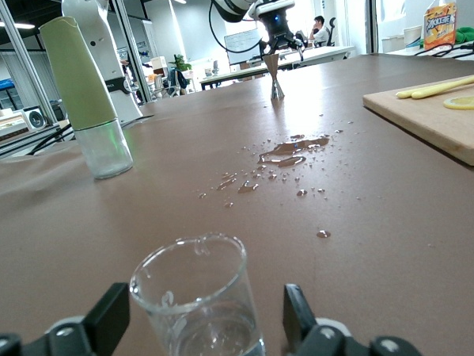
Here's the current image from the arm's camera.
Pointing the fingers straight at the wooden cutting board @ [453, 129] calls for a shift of 240 millimeters right and 96 millimeters up.
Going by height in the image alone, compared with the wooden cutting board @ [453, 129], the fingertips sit lower.
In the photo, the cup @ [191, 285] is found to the left of the gripper.
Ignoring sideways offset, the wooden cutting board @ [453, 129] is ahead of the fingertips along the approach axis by 155 millimeters.
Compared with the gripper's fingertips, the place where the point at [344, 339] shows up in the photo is lower.
